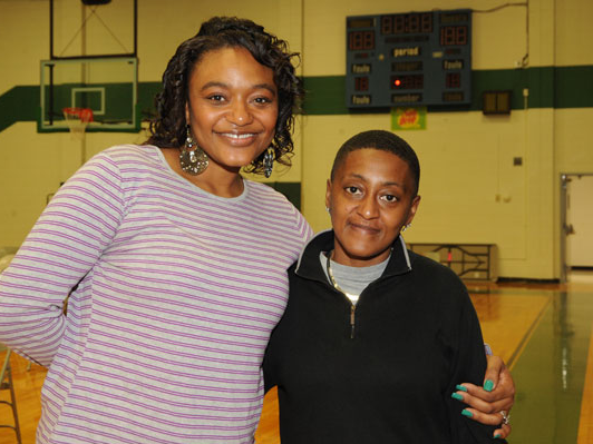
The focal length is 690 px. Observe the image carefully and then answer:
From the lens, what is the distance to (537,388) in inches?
205

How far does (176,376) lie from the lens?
4.34 feet

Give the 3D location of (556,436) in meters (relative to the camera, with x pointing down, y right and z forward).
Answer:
(1.27, 1.54, 4.12)

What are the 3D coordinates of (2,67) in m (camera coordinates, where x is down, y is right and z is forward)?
(-3.20, -6.06, 14.22)

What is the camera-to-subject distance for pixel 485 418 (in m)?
1.46

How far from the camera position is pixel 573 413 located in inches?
181

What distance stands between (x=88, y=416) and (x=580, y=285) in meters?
12.2

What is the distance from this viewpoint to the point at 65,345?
1404 millimetres

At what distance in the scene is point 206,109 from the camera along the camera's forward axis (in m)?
1.46

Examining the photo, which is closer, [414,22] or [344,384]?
[344,384]

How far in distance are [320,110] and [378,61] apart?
1.45 metres

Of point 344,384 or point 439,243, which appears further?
point 439,243

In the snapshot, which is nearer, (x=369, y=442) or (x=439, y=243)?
(x=369, y=442)

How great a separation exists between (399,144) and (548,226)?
11318 mm

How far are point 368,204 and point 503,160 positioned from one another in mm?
11364

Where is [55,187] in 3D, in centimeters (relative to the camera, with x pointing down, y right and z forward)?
(-70, -488, 1395)

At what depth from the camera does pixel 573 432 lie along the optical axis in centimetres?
419

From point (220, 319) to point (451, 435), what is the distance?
1.88 ft

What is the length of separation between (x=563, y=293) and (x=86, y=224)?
35.4 feet

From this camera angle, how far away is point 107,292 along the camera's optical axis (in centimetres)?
136

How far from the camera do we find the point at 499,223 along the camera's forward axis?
12270 mm
